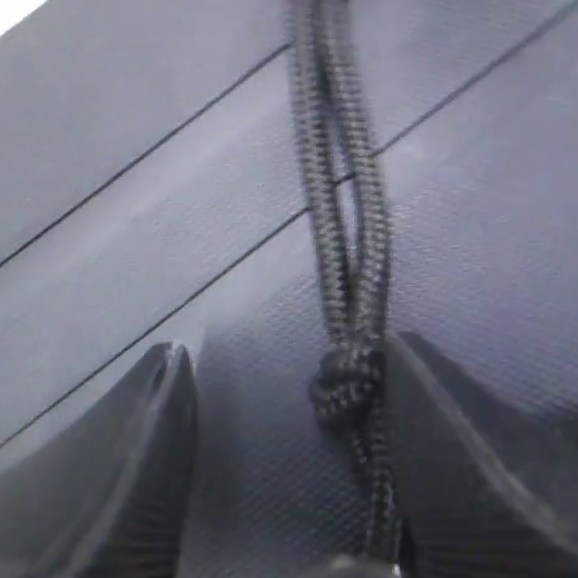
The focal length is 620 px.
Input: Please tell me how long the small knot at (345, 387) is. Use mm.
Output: 18mm
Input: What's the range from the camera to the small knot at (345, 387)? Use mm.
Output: 122mm
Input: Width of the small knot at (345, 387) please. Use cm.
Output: 1.2cm
